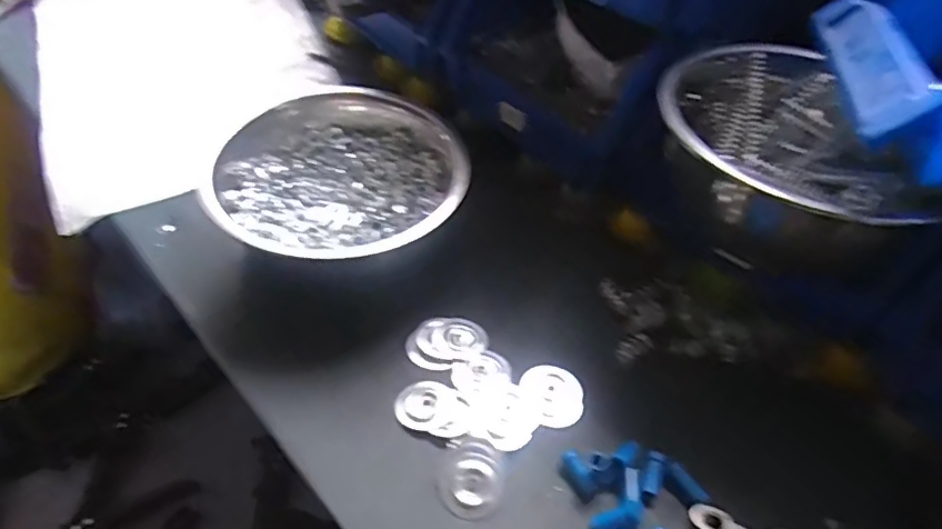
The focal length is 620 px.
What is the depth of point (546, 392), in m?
0.408
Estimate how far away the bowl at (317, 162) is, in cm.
47.6
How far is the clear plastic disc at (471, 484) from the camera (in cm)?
36.7
